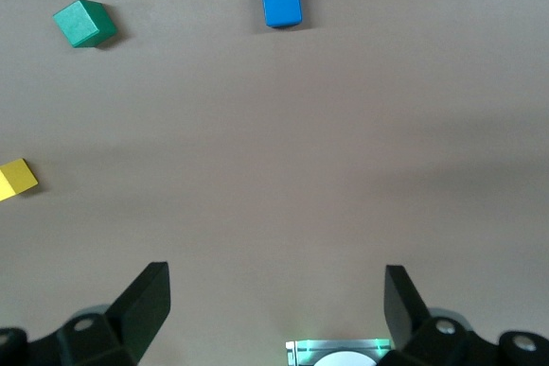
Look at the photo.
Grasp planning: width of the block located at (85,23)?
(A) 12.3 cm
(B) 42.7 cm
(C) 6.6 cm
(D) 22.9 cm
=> (C)
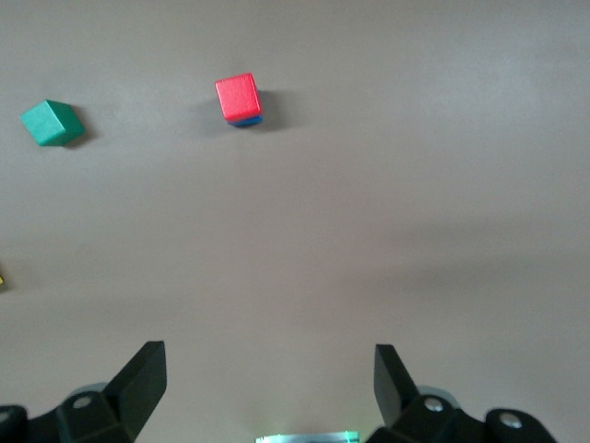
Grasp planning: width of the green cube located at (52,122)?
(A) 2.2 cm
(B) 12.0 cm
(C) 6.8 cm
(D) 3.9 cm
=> (C)
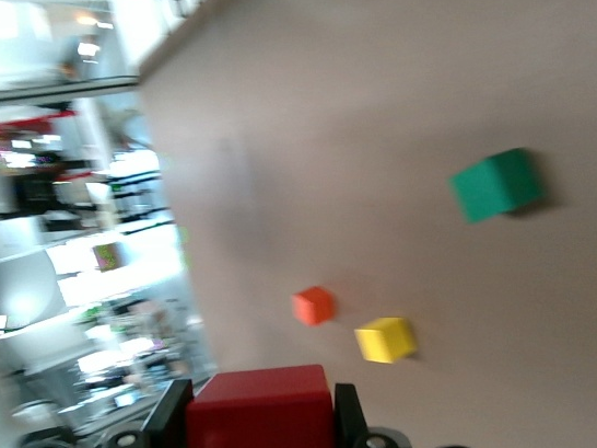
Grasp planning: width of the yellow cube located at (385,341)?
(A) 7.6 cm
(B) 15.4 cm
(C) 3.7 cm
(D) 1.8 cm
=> (A)
